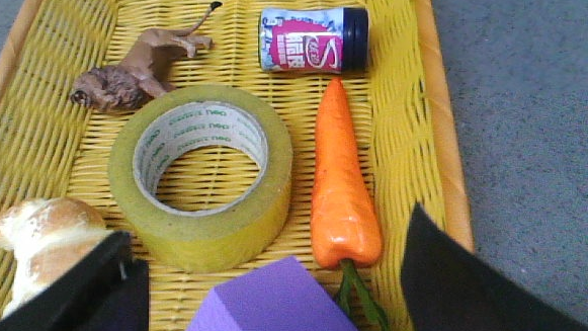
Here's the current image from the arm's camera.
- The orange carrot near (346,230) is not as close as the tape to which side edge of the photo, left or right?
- left
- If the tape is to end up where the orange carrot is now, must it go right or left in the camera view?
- right
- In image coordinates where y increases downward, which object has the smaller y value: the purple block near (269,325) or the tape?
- the tape
